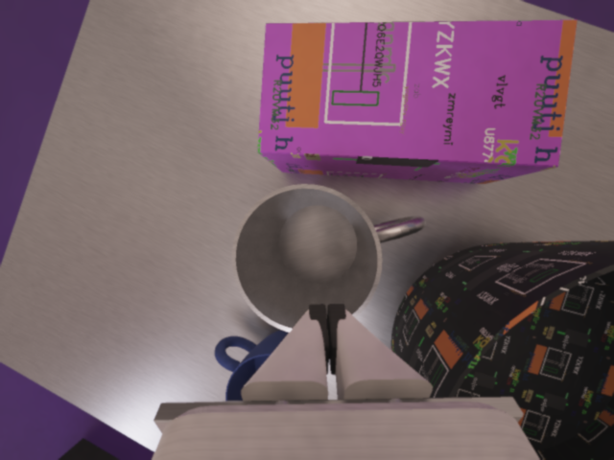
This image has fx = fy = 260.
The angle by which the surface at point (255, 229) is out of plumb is 4 degrees.
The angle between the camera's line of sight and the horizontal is 82 degrees.
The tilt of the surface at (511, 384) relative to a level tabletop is 0 degrees.
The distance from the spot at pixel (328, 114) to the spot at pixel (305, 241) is 0.128 m.
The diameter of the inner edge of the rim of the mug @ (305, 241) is 0.092 m.
